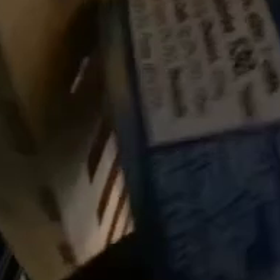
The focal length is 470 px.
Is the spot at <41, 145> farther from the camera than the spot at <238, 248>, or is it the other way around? spot at <41, 145>
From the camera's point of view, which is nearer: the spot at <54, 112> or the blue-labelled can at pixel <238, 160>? blue-labelled can at pixel <238, 160>
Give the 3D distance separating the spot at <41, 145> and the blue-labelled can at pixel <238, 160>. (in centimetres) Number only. 4
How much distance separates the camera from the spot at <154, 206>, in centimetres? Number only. 7
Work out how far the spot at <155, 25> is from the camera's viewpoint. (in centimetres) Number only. 9
